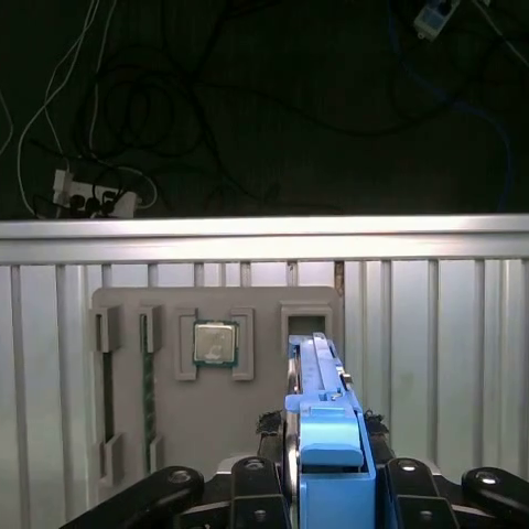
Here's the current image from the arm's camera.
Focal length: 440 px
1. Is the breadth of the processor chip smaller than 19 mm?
no
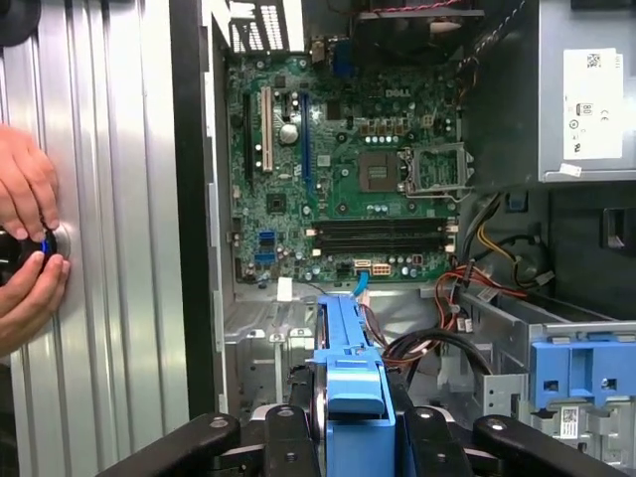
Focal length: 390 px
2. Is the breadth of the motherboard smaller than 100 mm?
no
